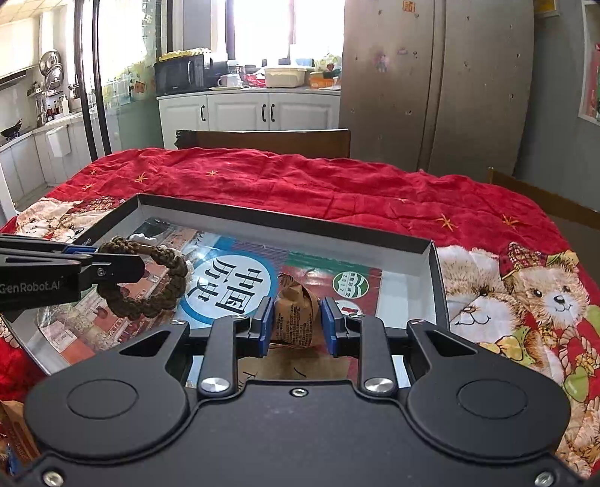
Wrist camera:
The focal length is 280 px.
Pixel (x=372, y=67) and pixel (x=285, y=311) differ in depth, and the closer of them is pixel (x=285, y=311).
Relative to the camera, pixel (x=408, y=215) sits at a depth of 321 mm.
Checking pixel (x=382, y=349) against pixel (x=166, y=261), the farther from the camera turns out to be pixel (x=166, y=261).
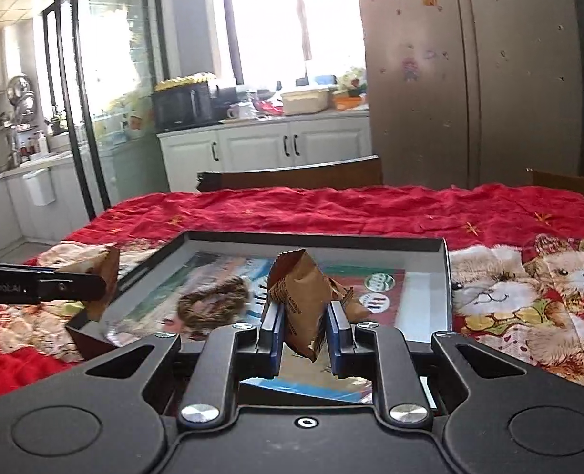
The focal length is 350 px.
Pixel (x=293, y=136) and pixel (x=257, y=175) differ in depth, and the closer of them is pixel (x=257, y=175).
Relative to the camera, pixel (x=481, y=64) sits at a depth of 1071 mm.
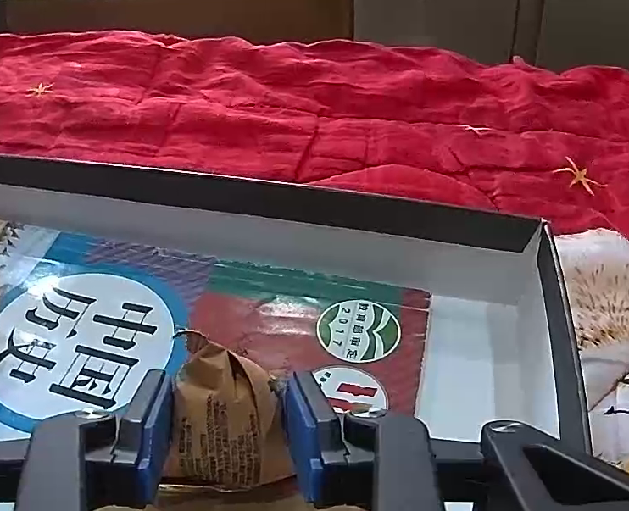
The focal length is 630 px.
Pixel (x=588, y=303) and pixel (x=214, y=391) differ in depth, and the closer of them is pixel (x=214, y=391).
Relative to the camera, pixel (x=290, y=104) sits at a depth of 379 mm.
